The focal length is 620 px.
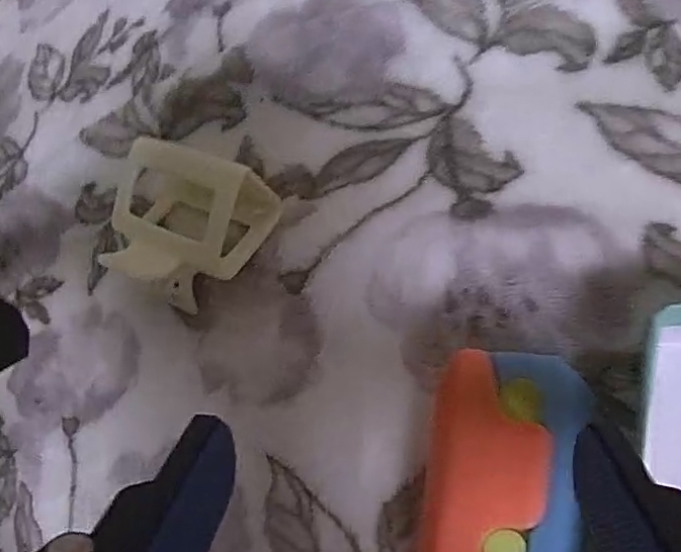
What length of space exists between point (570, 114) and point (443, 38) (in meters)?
0.05

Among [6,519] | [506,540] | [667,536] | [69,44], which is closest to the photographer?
[667,536]

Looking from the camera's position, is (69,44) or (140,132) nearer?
(140,132)

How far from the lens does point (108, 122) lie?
9.28 inches

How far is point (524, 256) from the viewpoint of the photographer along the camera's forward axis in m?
0.17

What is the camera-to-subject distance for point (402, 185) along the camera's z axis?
0.20 m

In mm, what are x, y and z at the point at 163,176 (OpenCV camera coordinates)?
(-59, -32, 197)

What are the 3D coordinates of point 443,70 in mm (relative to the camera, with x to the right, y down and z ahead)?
(35, -71, 204)

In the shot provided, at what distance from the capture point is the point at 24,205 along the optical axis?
0.24m

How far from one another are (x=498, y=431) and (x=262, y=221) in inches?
4.12

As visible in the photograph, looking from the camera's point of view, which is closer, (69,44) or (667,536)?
(667,536)

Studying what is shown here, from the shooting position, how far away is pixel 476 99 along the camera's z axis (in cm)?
19.8

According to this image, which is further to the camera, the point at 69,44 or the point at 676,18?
the point at 69,44

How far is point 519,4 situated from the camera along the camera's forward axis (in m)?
0.20

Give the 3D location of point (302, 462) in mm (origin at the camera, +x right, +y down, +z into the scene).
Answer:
(-12, 55, 178)

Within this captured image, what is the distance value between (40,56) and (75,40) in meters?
0.03

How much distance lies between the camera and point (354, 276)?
191 millimetres

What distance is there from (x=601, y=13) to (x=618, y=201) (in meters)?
0.07

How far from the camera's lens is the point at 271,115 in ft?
0.73

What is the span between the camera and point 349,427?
17.6 cm

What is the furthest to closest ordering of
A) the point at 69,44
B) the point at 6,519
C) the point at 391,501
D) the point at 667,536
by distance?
1. the point at 69,44
2. the point at 6,519
3. the point at 391,501
4. the point at 667,536

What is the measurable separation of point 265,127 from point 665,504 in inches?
7.30

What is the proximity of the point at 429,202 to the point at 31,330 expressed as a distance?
166 mm
